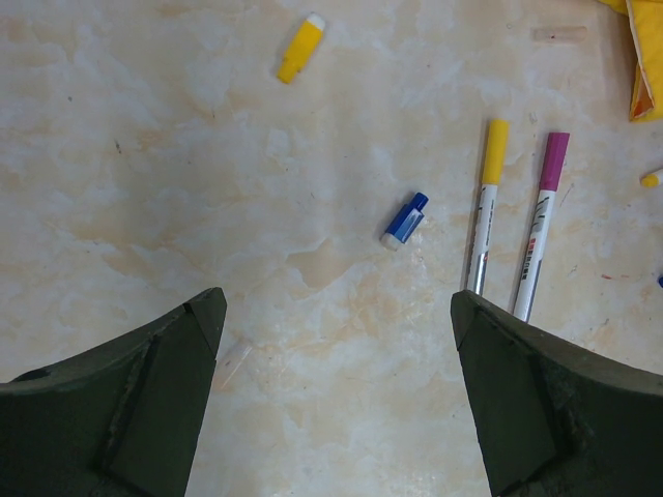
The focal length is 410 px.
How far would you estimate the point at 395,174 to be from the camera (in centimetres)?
26.1

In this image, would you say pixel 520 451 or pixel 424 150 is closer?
pixel 520 451

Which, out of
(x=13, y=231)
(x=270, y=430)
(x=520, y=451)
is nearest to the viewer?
(x=520, y=451)

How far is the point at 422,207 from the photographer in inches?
10.13

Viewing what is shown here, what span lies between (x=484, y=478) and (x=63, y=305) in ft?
1.027

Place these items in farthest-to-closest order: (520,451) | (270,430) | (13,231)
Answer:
(270,430)
(13,231)
(520,451)

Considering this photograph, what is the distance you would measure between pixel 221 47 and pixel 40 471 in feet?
0.743

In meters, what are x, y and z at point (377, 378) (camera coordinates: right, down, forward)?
(0.028, 0.088, 0.276)

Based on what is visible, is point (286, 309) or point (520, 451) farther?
point (286, 309)

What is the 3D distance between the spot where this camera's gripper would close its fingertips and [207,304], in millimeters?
47

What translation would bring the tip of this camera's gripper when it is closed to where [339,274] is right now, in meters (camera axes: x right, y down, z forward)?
(0.001, -0.003, 0.112)

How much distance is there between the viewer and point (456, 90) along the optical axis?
0.860 ft

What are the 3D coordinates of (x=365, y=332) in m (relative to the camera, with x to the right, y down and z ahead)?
(0.019, 0.056, 0.270)

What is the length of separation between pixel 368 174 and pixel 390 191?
0.71 inches

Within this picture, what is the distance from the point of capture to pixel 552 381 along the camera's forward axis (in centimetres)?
7.8

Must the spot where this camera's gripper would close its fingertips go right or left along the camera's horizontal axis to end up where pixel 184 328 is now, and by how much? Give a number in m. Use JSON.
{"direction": "left", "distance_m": 0.043}

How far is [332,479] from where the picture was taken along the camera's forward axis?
27.9 centimetres

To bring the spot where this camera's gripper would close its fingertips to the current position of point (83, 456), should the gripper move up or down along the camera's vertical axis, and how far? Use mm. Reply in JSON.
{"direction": "down", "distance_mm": 17}

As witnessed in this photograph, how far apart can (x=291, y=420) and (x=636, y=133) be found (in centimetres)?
32.1

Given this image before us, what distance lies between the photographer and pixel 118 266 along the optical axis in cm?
23.4

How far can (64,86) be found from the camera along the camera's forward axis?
217 mm

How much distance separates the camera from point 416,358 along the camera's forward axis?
0.280 meters

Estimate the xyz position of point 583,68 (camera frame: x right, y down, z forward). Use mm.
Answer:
(172, -126, 279)

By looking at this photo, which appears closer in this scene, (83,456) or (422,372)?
(83,456)

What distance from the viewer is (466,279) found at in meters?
0.280

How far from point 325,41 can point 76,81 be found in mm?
141

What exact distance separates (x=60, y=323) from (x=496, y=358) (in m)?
0.237
